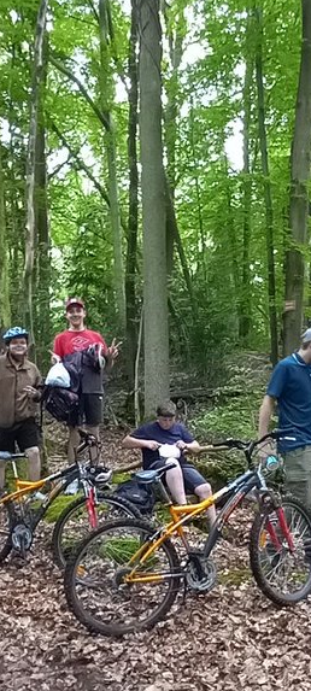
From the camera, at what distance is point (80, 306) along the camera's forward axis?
7.28 meters

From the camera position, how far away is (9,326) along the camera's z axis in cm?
722

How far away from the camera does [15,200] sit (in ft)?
39.8

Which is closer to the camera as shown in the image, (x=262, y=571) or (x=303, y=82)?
(x=262, y=571)

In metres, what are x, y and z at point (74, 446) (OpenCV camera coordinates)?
(-0.94, 1.20, 7.31)

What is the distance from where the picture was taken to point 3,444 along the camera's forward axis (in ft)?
20.9

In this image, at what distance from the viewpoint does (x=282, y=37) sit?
940cm

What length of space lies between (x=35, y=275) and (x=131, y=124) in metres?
2.99

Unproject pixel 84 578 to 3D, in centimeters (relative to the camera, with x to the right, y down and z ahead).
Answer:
(-52, 172, 449)

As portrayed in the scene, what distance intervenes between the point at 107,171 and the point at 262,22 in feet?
15.8

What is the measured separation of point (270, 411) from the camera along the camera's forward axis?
5272 mm

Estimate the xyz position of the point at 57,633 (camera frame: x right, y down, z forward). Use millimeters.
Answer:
(-716, 2093, 4361)

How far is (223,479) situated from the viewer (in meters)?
6.98

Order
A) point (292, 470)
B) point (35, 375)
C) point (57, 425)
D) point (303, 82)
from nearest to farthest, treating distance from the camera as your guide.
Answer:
point (292, 470) < point (35, 375) < point (303, 82) < point (57, 425)

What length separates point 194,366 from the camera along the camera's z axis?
11.7m

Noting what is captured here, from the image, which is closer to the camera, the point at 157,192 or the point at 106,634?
the point at 106,634

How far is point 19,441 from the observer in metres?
6.46

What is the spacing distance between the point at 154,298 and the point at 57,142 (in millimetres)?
8355

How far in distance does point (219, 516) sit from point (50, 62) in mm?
10310

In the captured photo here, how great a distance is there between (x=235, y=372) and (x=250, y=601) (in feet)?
23.4

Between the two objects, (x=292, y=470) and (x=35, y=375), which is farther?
(x=35, y=375)

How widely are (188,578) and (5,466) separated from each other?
2485 mm

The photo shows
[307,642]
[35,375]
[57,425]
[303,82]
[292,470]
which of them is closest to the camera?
[307,642]
